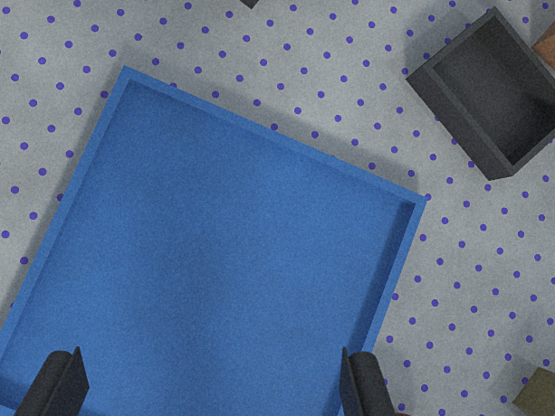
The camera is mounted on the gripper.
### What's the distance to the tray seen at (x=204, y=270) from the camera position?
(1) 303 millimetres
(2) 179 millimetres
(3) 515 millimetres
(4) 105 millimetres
1

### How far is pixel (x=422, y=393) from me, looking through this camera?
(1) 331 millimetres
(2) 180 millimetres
1

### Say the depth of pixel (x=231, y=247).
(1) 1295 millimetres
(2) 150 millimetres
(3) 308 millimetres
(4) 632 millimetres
3

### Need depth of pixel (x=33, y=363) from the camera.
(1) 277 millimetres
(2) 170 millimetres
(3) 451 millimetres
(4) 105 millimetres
1

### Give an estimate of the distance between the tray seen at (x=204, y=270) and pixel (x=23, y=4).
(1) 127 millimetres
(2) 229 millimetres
2

